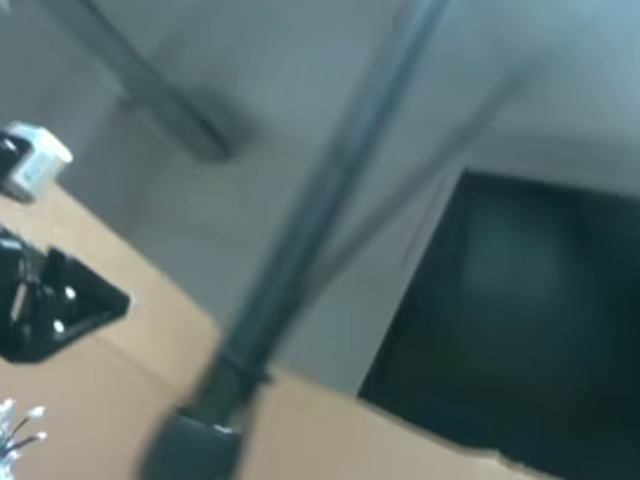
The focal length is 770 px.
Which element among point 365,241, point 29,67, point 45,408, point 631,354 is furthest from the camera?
point 29,67

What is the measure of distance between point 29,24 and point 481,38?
99.41 inches

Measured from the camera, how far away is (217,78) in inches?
173.77

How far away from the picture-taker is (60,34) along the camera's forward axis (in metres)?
4.346

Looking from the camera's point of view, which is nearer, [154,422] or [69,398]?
[69,398]

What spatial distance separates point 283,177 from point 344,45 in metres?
1.017

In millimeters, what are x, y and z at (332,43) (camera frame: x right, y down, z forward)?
(69, -958, 3653)

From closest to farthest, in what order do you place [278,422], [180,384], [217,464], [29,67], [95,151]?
[217,464] < [278,422] < [180,384] < [29,67] < [95,151]

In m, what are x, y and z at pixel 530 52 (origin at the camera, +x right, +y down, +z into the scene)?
(0.866, -0.766, 3.011)

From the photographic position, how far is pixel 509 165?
3.613m

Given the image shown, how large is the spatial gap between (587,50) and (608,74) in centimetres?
13.1

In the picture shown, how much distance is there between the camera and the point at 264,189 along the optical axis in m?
4.418

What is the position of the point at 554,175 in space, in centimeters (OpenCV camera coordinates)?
(109.9, -30.2, 348.1)

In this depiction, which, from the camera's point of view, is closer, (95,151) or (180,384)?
(180,384)

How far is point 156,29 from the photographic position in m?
4.343

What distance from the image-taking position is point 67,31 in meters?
4.374

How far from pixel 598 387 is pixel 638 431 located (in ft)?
0.726

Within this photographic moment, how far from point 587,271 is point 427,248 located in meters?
0.800

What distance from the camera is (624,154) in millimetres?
3141

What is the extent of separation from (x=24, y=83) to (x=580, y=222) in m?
3.023

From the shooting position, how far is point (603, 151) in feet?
10.506

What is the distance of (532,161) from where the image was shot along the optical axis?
3.511 m
